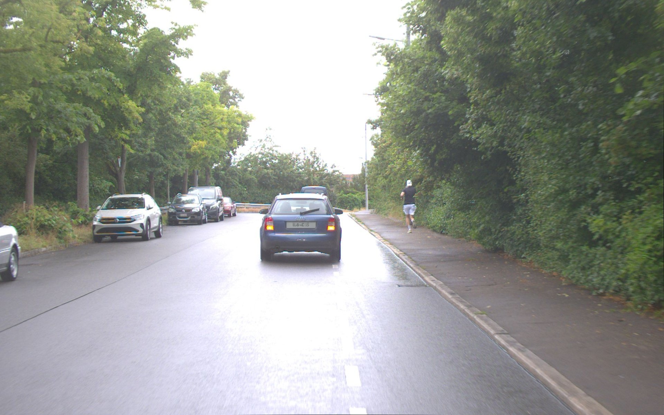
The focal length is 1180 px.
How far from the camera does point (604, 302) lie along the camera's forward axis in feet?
49.6

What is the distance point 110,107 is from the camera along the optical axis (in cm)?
3969

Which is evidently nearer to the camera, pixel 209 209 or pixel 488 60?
pixel 488 60

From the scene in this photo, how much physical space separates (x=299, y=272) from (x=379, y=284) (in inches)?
111

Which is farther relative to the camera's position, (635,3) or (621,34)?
(621,34)

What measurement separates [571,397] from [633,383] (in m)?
0.76

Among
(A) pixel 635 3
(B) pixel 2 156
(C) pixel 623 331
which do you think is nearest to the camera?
(C) pixel 623 331

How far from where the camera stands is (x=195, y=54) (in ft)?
134

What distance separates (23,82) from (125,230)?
8.98m

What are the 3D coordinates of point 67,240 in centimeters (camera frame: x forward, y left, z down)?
(3348, 742, 105)

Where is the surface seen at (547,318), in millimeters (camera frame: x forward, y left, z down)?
(13511, -2480, 1303)

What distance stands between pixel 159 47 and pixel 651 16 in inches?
1113

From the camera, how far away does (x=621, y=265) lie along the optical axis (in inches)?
587

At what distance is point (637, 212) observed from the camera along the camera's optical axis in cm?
1517

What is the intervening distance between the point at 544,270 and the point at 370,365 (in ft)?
36.2

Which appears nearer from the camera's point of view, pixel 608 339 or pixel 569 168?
pixel 608 339

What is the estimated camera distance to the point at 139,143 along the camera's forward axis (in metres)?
50.9

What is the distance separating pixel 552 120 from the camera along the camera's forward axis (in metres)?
17.1

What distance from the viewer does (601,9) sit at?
14.5m

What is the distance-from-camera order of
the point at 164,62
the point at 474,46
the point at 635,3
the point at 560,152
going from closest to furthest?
the point at 635,3
the point at 560,152
the point at 474,46
the point at 164,62

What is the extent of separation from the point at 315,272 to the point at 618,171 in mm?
7887

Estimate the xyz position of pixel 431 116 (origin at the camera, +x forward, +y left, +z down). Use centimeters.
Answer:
(2323, -199, -168)

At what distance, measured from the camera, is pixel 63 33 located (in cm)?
2893
